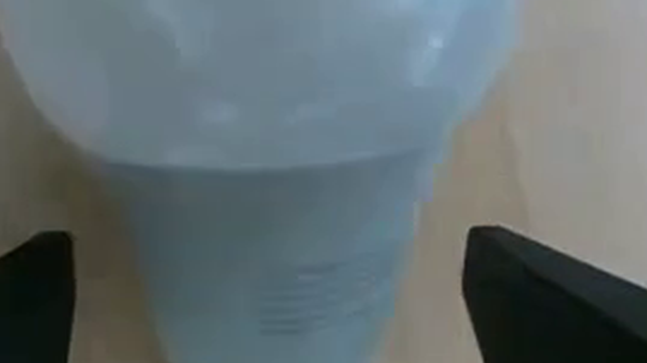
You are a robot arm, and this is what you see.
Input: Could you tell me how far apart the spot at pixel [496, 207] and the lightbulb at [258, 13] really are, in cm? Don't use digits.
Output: six centimetres
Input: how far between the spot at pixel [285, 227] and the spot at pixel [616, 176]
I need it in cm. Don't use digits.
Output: seven centimetres
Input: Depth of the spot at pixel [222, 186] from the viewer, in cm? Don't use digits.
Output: nine centimetres
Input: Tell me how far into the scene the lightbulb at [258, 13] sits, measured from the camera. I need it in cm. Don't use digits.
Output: nine centimetres
